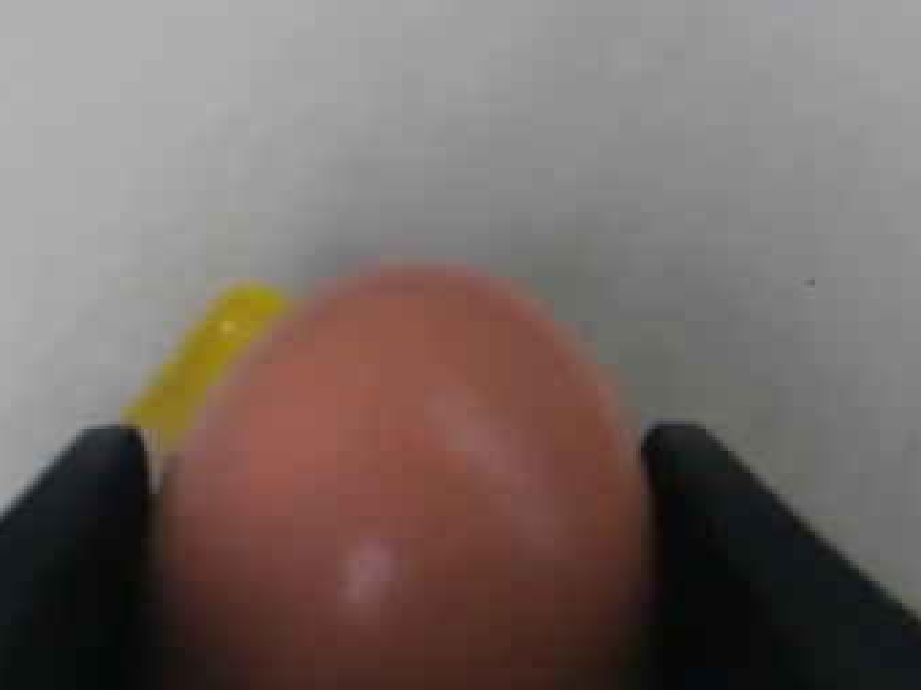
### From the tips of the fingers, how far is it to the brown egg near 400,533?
2.6 cm

